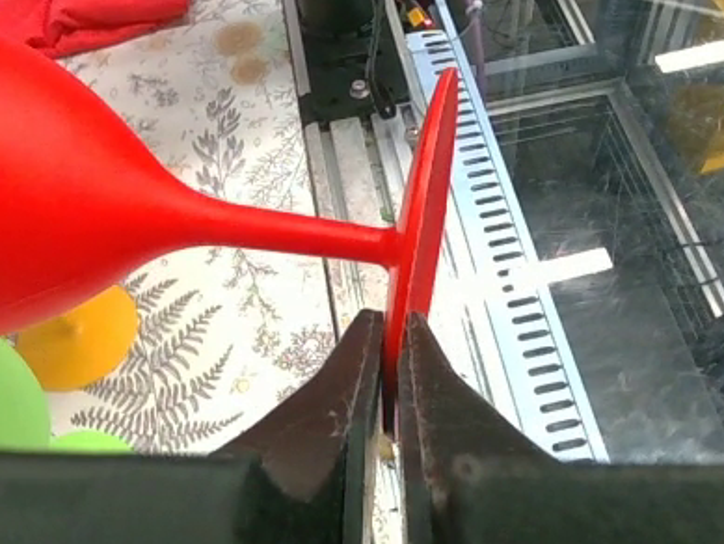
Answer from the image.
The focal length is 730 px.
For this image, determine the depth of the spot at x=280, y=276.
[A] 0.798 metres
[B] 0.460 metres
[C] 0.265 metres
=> B
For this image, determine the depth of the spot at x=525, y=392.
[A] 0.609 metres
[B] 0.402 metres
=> B
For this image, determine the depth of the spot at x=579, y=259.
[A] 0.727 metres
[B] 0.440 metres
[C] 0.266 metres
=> B
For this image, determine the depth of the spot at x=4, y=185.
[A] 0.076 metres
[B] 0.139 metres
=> B
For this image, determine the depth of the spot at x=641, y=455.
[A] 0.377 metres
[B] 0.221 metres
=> A
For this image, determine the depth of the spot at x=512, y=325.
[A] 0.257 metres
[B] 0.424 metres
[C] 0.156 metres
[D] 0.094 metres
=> B
